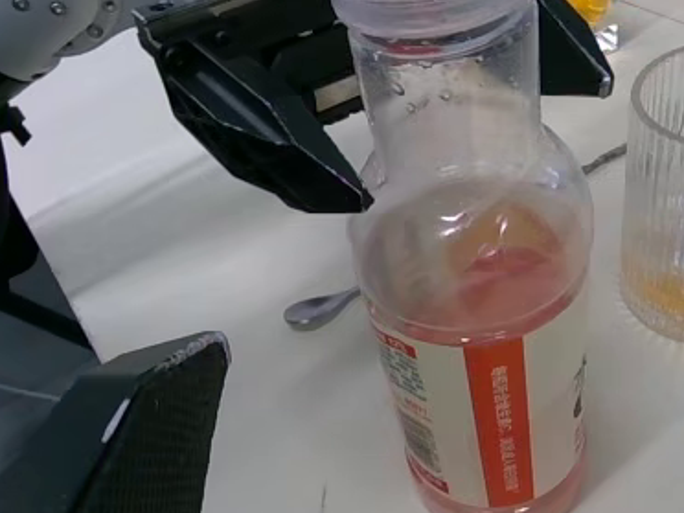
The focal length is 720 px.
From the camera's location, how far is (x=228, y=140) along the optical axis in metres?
0.18

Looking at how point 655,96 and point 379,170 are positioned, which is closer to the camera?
point 379,170

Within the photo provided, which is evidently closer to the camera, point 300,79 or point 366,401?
point 300,79

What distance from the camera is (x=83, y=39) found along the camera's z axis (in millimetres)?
281

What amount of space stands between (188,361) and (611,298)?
24.6cm

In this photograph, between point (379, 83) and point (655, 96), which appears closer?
point (379, 83)

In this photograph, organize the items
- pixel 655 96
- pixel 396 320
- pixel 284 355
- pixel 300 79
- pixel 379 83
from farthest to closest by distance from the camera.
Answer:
1. pixel 284 355
2. pixel 655 96
3. pixel 300 79
4. pixel 396 320
5. pixel 379 83

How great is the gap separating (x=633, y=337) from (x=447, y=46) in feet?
0.63

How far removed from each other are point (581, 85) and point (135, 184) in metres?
0.30

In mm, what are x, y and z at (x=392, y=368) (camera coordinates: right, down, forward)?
(13, 30, 190)

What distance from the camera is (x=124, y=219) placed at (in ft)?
1.34

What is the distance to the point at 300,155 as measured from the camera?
16.5 cm

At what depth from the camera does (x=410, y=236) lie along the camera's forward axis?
0.522 feet

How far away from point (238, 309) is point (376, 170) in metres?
0.19

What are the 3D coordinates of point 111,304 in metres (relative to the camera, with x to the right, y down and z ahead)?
(-0.111, 0.023, 0.358)

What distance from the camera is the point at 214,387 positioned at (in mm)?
101

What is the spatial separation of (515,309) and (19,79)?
8.68 inches

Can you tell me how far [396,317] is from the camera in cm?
17.1

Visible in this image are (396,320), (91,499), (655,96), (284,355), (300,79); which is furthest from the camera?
(284,355)

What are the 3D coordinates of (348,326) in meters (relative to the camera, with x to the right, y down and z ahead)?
(0.003, 0.030, 0.316)

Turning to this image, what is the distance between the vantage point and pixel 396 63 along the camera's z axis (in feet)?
0.45

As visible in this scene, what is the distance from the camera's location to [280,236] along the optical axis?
0.37 m

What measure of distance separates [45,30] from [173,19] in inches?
4.36
